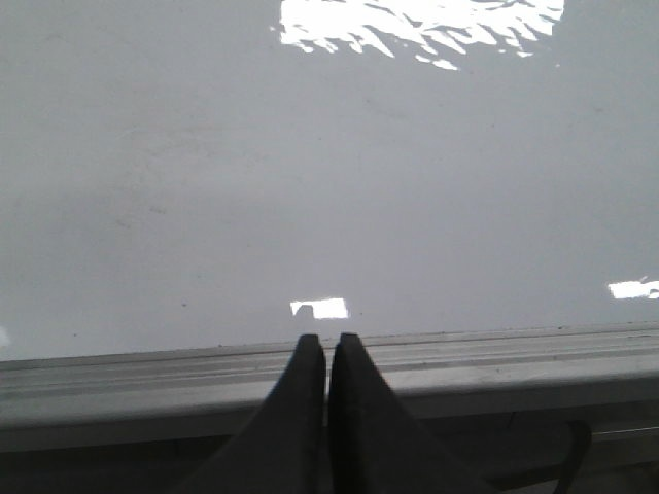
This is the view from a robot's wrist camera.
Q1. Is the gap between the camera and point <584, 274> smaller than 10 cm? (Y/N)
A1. N.

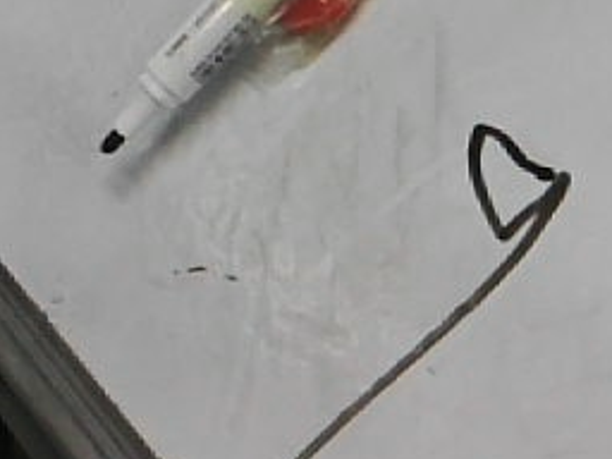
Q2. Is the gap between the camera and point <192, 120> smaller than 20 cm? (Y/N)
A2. N.

